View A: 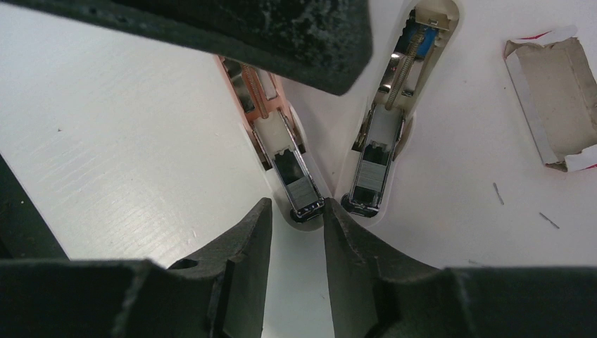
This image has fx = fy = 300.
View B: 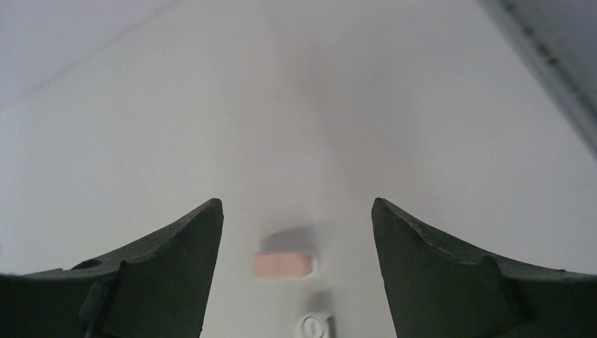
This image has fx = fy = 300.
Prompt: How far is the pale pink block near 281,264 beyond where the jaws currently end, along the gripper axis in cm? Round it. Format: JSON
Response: {"answer_cm": 3}

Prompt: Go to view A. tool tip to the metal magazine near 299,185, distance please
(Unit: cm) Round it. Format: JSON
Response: {"answer_cm": 1}

